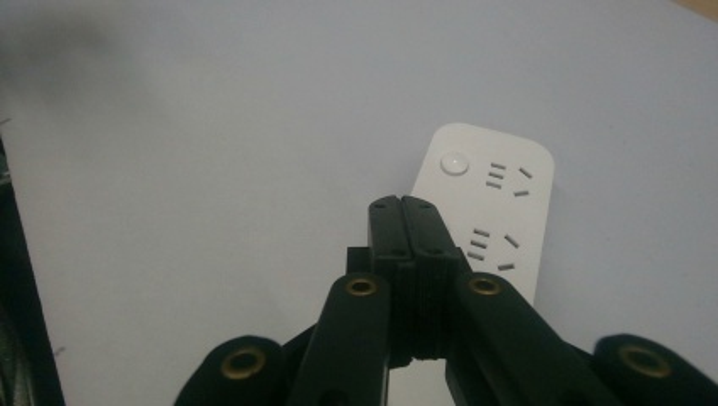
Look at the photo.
Operator: Less than 13 cm between the lens and the spot at pixel x=446, y=29? Write 1 for yes and 0 for no.
Robot: 0
Operator: So which is further, the spot at pixel x=349, y=310 or the spot at pixel x=568, y=161? Reply in plain English.
Robot: The spot at pixel x=568, y=161 is further.
Operator: How far from the spot at pixel x=275, y=151 is the spot at pixel x=180, y=127, in centimetres? Reply in plain English.
Robot: Somewhere around 7.7 cm.
Operator: So how far away from us is the spot at pixel x=275, y=151 in this picture, in centimetres? Reply in plain English.
Robot: I'd say 25.2 cm.
Operator: Estimate depth: the spot at pixel x=700, y=43. (in centimetres) Reply in plain English.
Robot: Roughly 29.6 cm.
